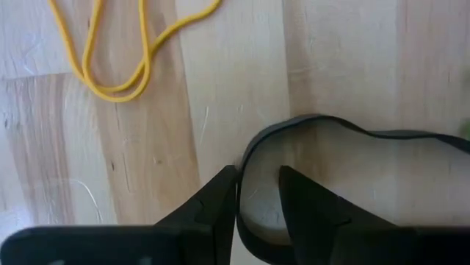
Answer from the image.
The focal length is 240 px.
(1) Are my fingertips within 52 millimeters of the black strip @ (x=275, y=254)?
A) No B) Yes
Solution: B)
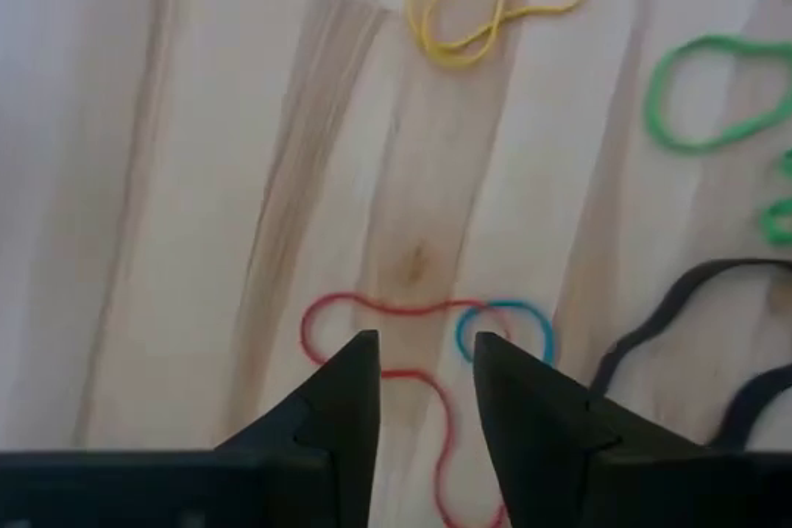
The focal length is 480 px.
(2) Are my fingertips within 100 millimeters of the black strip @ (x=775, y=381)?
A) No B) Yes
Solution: A)
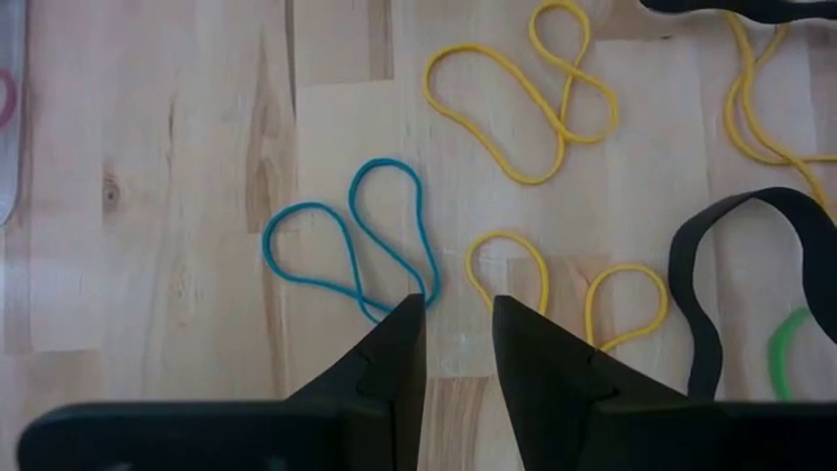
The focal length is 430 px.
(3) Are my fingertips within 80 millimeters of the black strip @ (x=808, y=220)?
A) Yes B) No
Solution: B)
